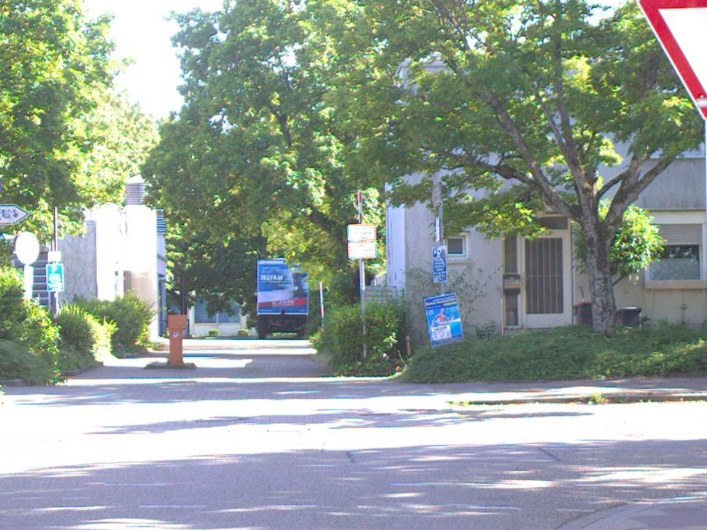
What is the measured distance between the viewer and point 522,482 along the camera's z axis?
66.9 ft

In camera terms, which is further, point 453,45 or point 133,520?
point 453,45

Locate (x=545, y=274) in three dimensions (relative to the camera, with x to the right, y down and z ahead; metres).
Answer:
(4.03, 0.20, 52.32)

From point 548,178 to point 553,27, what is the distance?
2.74m

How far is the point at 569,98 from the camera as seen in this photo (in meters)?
43.6

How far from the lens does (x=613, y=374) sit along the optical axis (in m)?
40.8

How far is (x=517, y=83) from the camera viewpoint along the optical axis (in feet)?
136

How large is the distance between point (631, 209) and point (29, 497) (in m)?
25.3

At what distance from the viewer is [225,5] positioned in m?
76.7

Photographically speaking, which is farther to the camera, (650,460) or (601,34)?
(601,34)

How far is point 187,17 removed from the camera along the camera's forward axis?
7636 cm

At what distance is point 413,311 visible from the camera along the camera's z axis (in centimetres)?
5071

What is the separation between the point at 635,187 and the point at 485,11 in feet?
36.4

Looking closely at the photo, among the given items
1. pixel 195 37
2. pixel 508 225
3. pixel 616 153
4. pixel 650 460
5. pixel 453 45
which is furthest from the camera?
pixel 195 37

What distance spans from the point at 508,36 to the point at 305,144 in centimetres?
2443

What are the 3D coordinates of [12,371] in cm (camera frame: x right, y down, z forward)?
(-569, 176, 4128)

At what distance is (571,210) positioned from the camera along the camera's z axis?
52.3 m

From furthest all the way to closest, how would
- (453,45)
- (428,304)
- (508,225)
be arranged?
1. (428,304)
2. (508,225)
3. (453,45)

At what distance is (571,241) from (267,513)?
35.4 meters

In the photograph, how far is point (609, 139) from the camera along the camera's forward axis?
4667 cm

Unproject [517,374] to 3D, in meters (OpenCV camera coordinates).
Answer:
(2.72, 1.79, 40.95)

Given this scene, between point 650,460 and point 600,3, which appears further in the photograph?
point 600,3

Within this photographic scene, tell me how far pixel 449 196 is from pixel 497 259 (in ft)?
5.44
